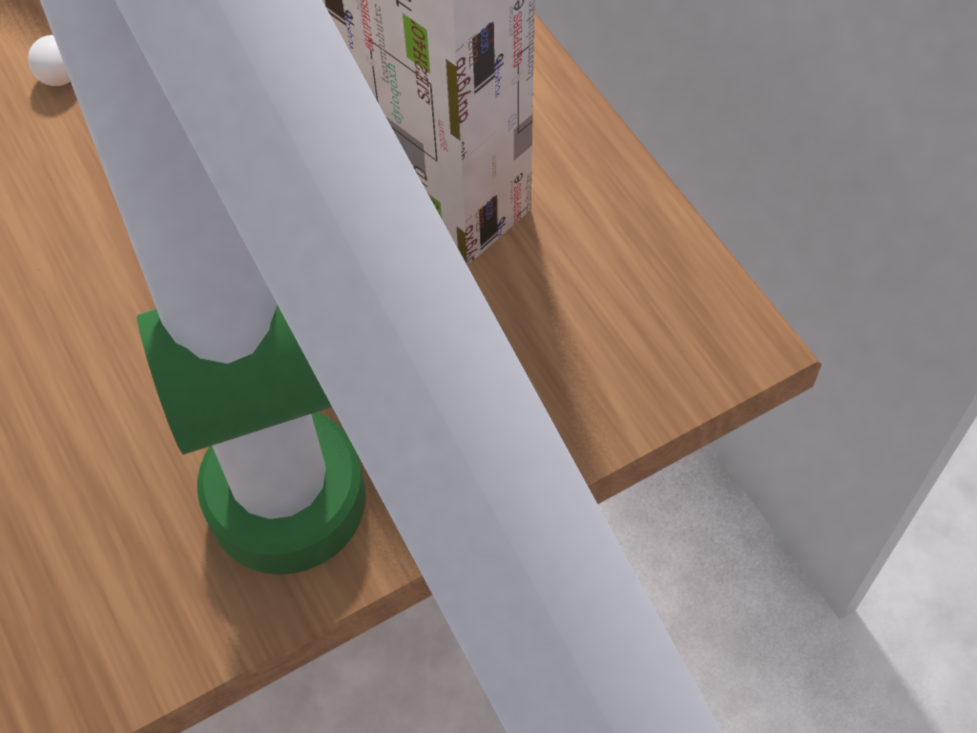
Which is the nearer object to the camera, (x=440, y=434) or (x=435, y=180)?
(x=440, y=434)

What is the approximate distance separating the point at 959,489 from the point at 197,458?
0.943m

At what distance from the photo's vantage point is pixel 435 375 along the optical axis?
0.335 m

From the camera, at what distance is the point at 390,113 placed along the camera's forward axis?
0.737 m

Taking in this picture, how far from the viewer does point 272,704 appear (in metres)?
1.317

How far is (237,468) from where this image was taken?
0.638m

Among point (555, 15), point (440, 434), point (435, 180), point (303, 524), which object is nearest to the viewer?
point (440, 434)

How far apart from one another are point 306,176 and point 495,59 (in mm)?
358

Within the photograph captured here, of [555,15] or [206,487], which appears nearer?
[206,487]

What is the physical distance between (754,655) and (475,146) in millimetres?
781

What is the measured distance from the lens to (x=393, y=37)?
2.227 feet

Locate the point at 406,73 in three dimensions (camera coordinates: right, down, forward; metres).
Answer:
(-0.042, -0.149, 0.694)

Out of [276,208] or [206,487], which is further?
[206,487]

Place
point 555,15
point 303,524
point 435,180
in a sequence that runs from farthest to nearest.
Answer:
point 555,15 > point 435,180 > point 303,524

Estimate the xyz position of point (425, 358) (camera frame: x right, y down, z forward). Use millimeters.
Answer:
(-16, -2, 335)

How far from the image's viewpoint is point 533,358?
0.768 meters

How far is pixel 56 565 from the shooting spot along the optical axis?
0.710 m

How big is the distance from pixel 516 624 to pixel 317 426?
0.391m

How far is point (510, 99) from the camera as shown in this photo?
71.5 cm

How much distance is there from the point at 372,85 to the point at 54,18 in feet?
0.926

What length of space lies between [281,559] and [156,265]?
20.6 cm

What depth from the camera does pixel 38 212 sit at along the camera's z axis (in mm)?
825

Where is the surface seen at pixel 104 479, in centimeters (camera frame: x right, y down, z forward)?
(-20.7, 6.1, 73.4)
